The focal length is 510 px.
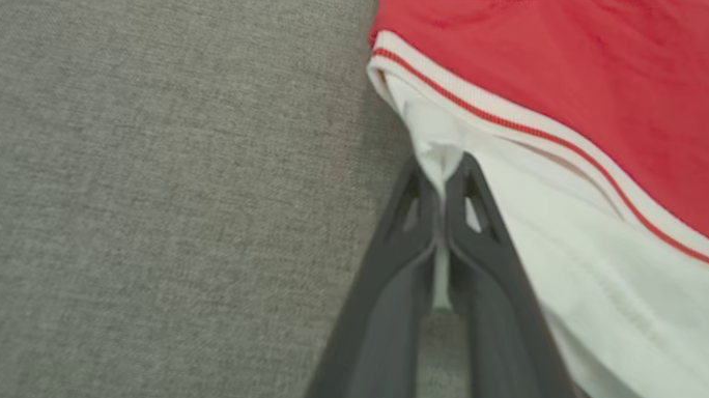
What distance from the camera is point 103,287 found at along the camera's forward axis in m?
0.13

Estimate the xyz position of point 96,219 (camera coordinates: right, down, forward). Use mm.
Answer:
(-62, 4, 133)

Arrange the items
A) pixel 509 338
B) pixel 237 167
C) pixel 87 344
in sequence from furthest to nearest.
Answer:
pixel 237 167 > pixel 87 344 > pixel 509 338

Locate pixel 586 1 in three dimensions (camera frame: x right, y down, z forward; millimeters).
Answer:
(95, -81, 189)

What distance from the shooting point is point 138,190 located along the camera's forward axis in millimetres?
138

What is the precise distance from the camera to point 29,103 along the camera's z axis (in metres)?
0.14

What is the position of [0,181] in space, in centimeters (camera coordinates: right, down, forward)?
(-8.6, -0.5, 13.4)

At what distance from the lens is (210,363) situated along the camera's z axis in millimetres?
123

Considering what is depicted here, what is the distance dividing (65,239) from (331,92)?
8.1 centimetres

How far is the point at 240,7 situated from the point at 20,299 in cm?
10.6

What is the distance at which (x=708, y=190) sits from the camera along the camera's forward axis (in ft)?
0.53

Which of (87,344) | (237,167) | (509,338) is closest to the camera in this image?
(509,338)

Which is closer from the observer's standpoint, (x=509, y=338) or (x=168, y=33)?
(x=509, y=338)

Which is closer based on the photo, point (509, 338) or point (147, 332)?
point (509, 338)

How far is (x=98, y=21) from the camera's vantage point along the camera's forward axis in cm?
16.1

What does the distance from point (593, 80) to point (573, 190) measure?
2.10 inches

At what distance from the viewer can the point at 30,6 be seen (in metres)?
0.16

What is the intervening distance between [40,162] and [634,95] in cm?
18.7

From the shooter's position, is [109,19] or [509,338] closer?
[509,338]

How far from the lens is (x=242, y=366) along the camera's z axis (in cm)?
12.4

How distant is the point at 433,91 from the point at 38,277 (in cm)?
11.0

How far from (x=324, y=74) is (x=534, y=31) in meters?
0.08

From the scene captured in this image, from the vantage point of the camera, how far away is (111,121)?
5.73 inches
